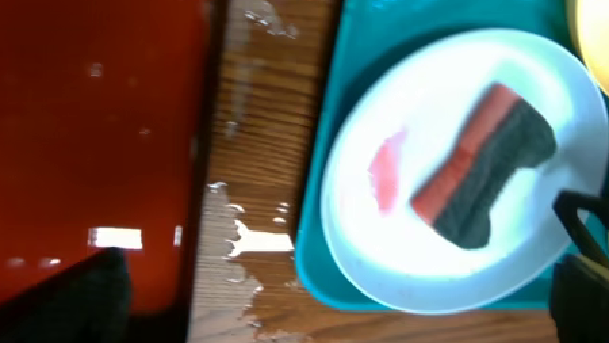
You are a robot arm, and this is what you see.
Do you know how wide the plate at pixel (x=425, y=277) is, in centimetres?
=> Close to 18.8cm.
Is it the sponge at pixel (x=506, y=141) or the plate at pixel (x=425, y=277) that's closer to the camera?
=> The nearer one is the sponge.
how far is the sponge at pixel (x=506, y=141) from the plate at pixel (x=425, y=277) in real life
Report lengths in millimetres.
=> Just about 113mm.
